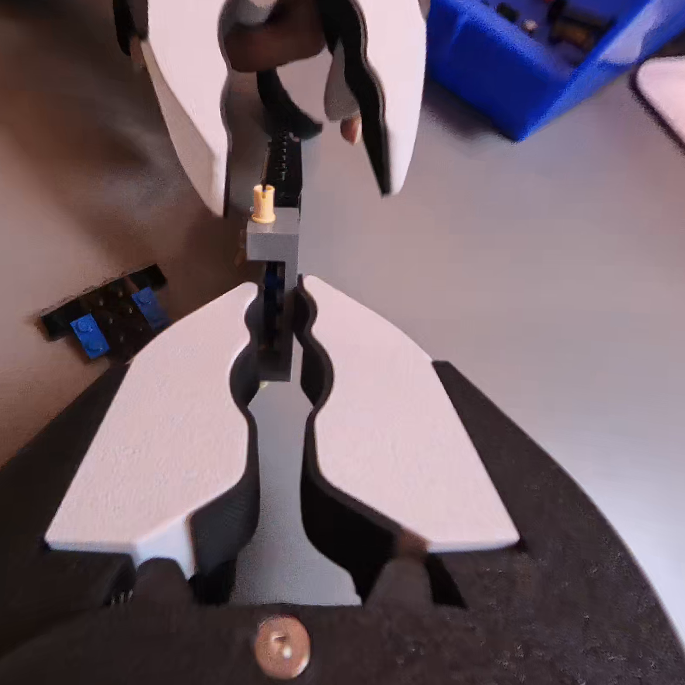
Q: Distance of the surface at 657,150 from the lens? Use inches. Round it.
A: about 12 inches
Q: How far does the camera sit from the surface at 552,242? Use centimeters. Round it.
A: about 25 centimeters
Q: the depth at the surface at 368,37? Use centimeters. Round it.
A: about 15 centimeters
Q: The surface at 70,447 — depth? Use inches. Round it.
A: about 3 inches
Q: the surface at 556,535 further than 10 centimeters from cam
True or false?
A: false
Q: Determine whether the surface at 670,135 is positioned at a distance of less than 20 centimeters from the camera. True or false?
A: false
